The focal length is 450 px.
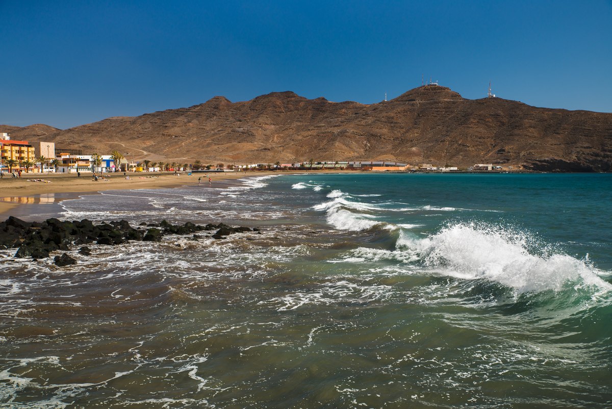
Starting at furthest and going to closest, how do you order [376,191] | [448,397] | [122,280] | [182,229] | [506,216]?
[376,191], [506,216], [182,229], [122,280], [448,397]

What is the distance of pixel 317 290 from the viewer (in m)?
10.2

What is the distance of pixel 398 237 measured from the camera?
16969 mm

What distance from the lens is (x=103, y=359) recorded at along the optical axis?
6.43 metres

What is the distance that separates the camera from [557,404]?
17.2 ft

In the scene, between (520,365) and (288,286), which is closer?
(520,365)

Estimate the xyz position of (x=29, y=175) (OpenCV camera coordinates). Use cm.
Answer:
(-4506, -466, 7294)

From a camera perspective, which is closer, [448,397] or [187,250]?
[448,397]

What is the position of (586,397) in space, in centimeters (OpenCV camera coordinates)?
(339, 232, 539)

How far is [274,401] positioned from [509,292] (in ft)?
21.8

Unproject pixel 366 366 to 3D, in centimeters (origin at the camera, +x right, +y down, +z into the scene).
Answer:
(84, 226, 622)

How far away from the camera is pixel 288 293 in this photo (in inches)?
391

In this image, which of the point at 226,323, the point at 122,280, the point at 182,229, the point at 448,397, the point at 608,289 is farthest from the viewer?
the point at 182,229

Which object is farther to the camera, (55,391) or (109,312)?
(109,312)

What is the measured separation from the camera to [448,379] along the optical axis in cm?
584

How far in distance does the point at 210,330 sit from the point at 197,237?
1032 cm

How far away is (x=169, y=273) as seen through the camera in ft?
38.5

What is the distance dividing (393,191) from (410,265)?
4336cm

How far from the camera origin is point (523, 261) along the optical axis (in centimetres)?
1166

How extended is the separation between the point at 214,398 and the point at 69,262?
30.7 feet

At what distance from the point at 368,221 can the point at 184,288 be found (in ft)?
42.5

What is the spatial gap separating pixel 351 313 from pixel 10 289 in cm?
768

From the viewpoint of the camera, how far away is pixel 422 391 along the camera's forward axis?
5.52 meters
